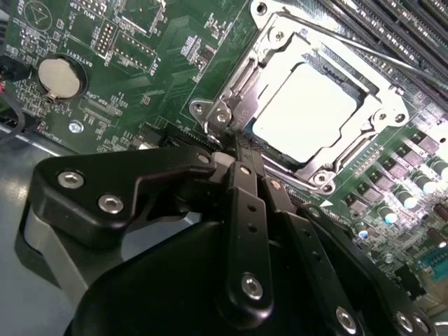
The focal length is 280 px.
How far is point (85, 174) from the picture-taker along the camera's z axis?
75 millimetres

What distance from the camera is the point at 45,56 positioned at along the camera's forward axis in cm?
13.4

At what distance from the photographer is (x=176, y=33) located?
13.0cm

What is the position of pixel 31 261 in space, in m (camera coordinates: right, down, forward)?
(-0.054, 0.027, 0.078)

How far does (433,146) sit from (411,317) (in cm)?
10.9

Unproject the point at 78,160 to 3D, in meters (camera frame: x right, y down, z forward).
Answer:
(-0.041, -0.002, 0.078)

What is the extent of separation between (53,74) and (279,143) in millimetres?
118

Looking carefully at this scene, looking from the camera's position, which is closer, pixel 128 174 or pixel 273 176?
pixel 128 174

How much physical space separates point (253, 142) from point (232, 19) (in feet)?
0.203

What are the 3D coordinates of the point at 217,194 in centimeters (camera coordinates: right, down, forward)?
(-0.2, 1.1, 11.2)

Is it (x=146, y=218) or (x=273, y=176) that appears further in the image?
(x=273, y=176)

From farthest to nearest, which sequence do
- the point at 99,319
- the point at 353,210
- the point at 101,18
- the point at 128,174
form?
the point at 353,210
the point at 101,18
the point at 128,174
the point at 99,319

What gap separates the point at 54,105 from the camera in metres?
0.149

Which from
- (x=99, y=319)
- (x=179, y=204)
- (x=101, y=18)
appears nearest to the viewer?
(x=99, y=319)

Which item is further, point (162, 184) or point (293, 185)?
point (293, 185)

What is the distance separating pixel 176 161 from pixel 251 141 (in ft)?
0.210

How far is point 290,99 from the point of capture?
5.40 inches

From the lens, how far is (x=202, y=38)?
0.131 m

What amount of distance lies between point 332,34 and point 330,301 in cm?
11.4

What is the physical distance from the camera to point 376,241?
19.6cm

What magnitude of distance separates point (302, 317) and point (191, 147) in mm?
72

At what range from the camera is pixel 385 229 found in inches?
7.48

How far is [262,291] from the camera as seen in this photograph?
0.208 feet
